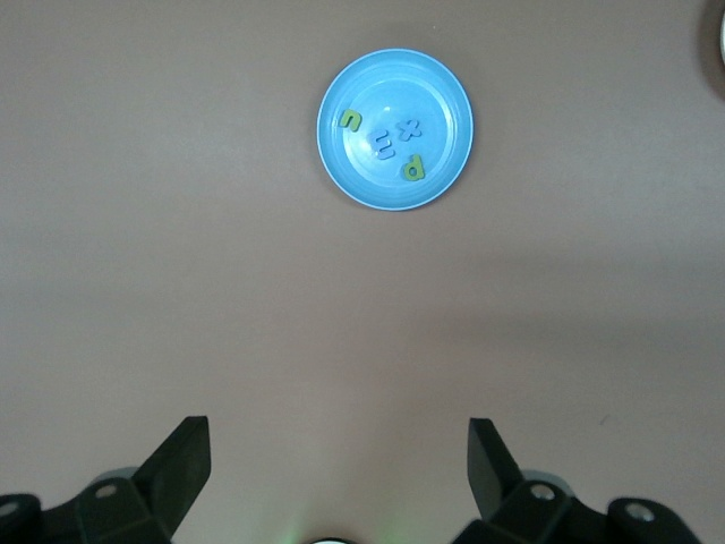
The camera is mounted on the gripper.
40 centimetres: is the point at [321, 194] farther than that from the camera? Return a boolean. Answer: true
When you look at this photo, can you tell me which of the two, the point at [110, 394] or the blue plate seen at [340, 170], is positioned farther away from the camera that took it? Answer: the point at [110, 394]
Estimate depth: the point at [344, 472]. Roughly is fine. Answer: ~68 centimetres
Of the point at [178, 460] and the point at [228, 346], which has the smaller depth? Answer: the point at [178, 460]
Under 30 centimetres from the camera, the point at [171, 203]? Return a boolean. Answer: false
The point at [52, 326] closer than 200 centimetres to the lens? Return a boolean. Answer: true
